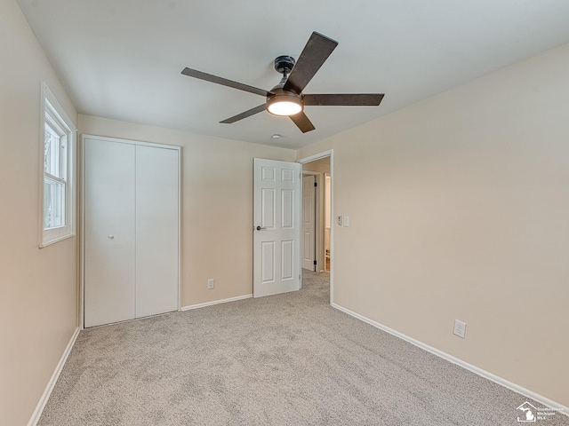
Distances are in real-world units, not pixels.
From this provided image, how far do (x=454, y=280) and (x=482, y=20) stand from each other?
1824mm

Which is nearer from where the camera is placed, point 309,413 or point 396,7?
point 396,7

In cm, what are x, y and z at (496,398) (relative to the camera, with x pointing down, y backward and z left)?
(124, -181, -142)

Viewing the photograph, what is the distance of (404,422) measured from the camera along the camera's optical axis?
62.4 inches

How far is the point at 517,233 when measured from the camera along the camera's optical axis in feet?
6.18

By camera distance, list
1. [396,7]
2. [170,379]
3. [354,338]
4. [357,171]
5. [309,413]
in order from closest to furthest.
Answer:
[396,7], [309,413], [170,379], [354,338], [357,171]

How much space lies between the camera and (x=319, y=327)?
114 inches

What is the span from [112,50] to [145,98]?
714 millimetres

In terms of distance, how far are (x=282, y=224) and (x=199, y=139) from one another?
168cm

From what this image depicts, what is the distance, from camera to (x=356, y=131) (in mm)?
3217

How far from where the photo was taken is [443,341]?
2.32 meters

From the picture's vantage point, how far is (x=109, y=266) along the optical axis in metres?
2.96

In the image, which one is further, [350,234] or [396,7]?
[350,234]

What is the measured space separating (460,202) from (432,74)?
1.03 meters

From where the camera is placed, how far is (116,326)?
291 centimetres

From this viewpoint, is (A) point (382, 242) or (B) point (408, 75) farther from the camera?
(A) point (382, 242)

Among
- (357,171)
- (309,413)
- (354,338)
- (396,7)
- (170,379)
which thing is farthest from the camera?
(357,171)

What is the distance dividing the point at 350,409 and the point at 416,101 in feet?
8.38

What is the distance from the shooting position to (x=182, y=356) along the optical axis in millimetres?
2305

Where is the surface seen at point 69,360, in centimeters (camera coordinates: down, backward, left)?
(121, -222, 176)

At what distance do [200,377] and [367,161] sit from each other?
2.63 meters

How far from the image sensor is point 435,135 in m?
2.40

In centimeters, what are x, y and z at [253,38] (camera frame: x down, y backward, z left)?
(-105, -163, 18)
